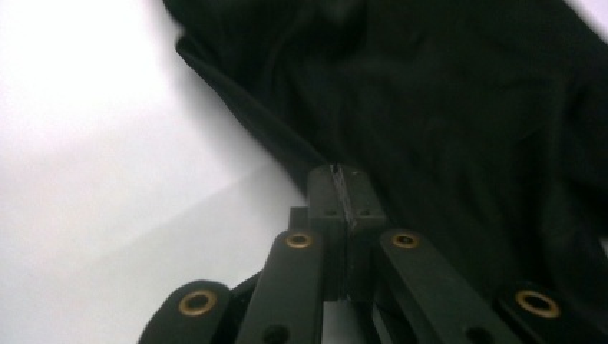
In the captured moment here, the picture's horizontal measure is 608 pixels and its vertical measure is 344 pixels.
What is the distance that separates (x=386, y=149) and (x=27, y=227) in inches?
5.83

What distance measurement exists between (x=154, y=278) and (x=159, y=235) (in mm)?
16

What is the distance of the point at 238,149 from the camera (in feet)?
0.46

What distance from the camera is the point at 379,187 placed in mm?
139

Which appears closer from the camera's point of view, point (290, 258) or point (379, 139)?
point (290, 258)

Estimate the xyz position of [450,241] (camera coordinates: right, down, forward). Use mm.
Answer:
(64, 30, 134)

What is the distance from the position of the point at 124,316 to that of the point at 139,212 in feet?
0.12

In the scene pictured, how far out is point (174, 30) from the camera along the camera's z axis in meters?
0.17

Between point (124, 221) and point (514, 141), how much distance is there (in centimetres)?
20.1

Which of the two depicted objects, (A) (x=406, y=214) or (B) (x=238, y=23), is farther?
(B) (x=238, y=23)

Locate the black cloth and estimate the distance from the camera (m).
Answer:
(466,108), 0.182 m

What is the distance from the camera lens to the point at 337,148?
0.468 ft

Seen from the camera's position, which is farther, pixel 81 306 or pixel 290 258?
pixel 81 306

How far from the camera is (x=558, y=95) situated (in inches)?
7.62

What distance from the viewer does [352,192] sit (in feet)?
0.28

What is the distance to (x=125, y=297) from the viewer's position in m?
0.10

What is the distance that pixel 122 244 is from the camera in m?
0.11

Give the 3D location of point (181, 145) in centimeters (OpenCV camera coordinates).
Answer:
(-5.4, -1.2, 13.8)
